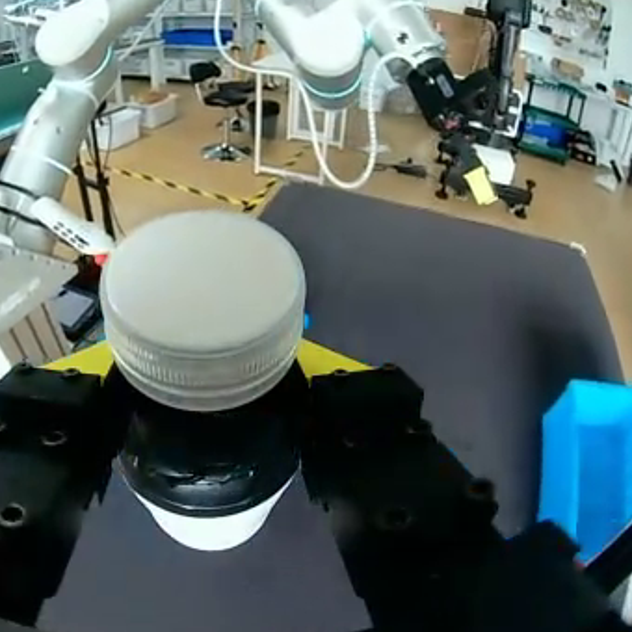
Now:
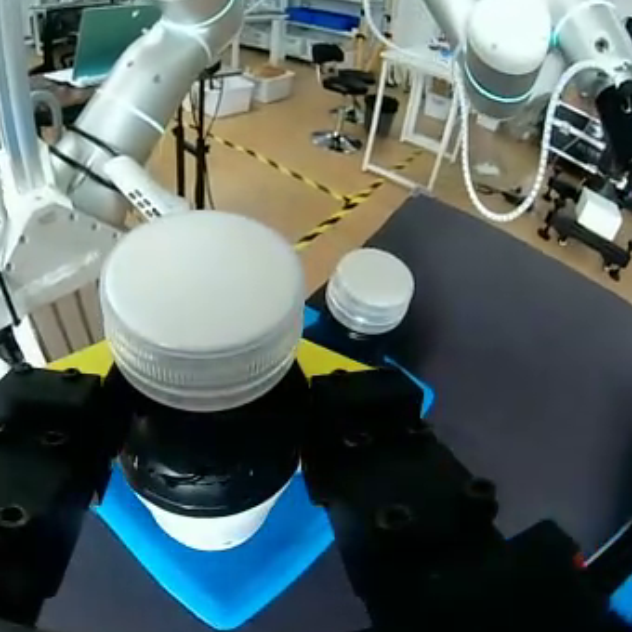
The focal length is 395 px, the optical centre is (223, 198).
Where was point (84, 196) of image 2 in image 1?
[18, 235]
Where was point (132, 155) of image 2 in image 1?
[50, 195]
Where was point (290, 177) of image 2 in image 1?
[188, 193]
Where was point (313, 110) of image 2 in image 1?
[199, 127]
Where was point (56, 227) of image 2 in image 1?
[4, 263]
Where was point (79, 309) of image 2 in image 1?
[31, 331]
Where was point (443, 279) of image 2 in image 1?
[316, 243]
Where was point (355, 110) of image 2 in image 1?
[240, 119]
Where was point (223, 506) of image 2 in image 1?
on the gripper
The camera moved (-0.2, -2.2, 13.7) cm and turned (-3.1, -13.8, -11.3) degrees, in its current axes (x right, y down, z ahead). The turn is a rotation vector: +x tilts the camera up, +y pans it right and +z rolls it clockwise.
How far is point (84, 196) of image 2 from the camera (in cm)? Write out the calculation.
Match in image 1: (18, 235)
Lens distortion: too large to triangulate
Depth by eye ≈ 50.3 cm
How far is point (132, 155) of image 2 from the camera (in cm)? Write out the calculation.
Match in image 1: (50, 195)
Lens distortion: too large to triangulate
Depth by eye ≈ 54.0 cm
